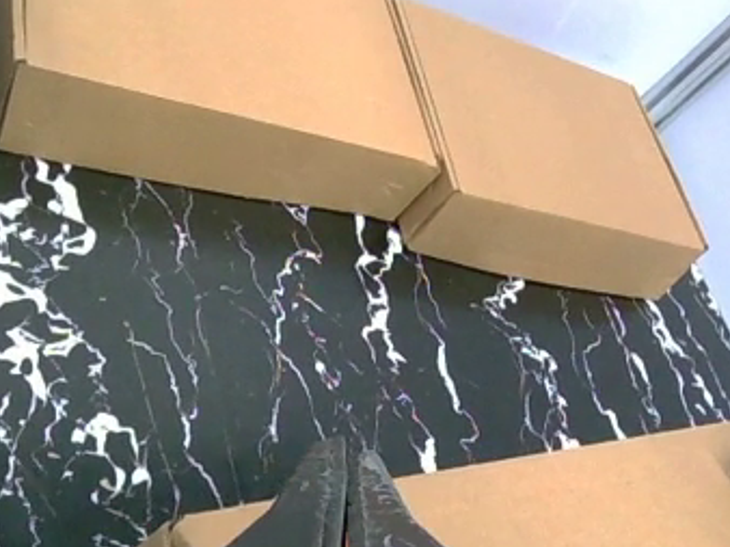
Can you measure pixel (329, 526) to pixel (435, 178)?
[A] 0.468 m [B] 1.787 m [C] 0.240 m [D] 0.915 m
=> A
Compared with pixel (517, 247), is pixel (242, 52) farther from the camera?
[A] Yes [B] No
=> B
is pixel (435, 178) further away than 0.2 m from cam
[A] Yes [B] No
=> A
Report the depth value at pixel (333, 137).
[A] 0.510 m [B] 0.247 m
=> A
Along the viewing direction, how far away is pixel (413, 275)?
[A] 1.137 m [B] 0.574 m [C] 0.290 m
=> B
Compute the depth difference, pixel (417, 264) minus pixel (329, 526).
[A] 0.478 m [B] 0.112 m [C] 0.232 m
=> A
